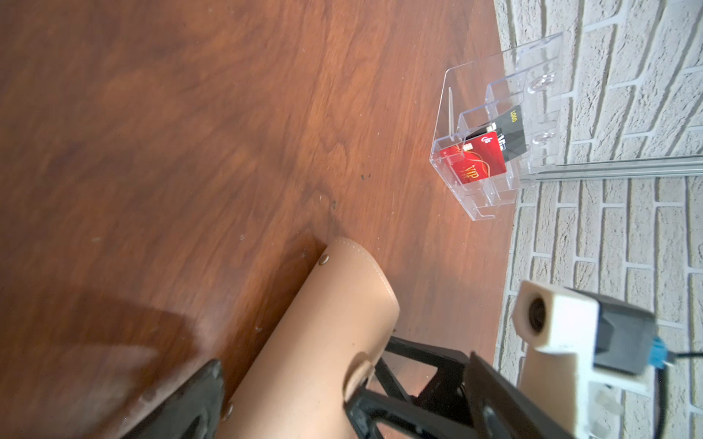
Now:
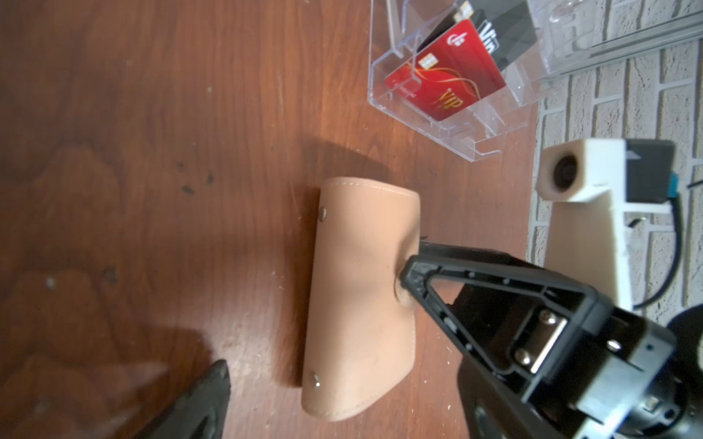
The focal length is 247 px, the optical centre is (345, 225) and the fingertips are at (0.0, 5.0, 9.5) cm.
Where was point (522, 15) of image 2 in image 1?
[519, 136]
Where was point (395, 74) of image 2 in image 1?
[447, 149]
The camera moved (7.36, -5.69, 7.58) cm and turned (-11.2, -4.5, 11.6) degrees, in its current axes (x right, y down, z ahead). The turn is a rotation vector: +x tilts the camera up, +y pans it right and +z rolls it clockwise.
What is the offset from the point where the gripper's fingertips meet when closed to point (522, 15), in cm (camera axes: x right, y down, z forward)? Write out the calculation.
In image 1: (519, 136)
Lens distortion: small, but non-square pixels can throw off triangulation
Estimated depth ≈ 14.8 cm
Right of the camera ≈ 10.7 cm
Down from the camera ≈ -11.9 cm
From the fingertips = (right, down, depth) - fingertips = (10.7, -11.9, 14.8) - (0.0, 5.0, 9.5) = (10.7, -16.9, 5.3) cm
Is that point where the fingertips would close? no
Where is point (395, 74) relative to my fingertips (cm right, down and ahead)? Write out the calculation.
In image 1: (447, 149)
Lens distortion: small
Corrected for the turn = (447, 149) rotated by (11.2, 4.5, -11.6) degrees = (456, 64)
Parallax in x = 456 - 395 = 61 px
Pixels from centre = 456 - 345 = 111 px
Depth = (focal length * move right - pixels from centre * move ahead) / parallax = (247 * 7.36 - 111 * 7.58) / 61 = (1817.92 - 841.38) / 61 = 976.54 / 61 = 16.0 cm
Right of the camera ≈ 3.3 cm
Down from the camera ≈ -9.2 cm
From the fingertips = (right, down, depth) - fingertips = (3.3, -9.2, 16.0) - (0.0, 5.0, 9.5) = (3.3, -14.2, 6.5) cm
Is that point where the fingertips would close? no
